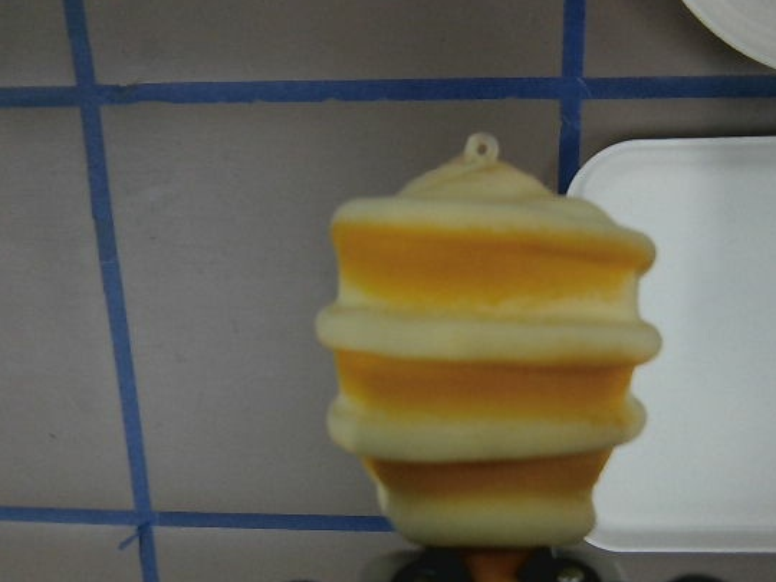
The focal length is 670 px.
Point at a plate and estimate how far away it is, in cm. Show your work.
Pixel: (759, 451)
Endpoints: (727, 138), (727, 549)
Size in pixels = 549 - 138 = 411 px
Real size ≈ 22.5 cm
Depth = focal length * real size / size in pixels = 670 * 22.5 / 411 = 36.7 cm
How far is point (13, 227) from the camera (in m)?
0.353
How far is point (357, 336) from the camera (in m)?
0.108
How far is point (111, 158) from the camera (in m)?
0.340
